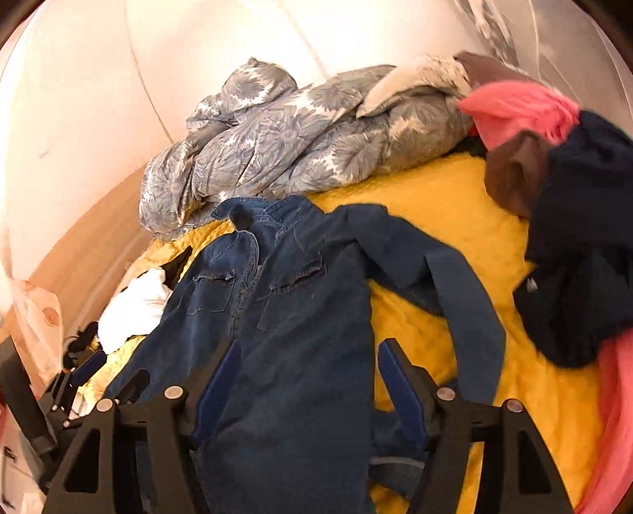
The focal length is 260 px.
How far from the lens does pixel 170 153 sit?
56.2cm

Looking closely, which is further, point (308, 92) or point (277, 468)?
point (308, 92)

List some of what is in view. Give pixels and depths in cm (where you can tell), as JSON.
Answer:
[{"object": "dark navy knit", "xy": [595, 254]}, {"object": "yellow blanket", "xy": [462, 221], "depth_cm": 34.1}]

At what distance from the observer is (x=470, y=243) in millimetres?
305

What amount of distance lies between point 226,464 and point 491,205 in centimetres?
49.5

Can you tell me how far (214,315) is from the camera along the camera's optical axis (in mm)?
373

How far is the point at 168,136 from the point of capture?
113.2 centimetres

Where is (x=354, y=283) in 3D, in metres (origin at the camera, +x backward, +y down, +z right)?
(-0.291, 0.030, 0.043)

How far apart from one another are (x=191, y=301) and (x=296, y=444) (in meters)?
0.342

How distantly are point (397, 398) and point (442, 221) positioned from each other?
0.341 meters

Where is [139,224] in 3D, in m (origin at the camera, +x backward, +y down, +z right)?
(-1.208, -0.206, -1.015)

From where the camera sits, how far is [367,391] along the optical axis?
0.610 ft

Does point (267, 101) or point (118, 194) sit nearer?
point (267, 101)

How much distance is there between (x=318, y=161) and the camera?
0.531 meters

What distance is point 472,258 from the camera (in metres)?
0.286

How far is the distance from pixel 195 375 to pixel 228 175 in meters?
0.572

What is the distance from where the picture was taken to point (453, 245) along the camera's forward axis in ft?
1.045
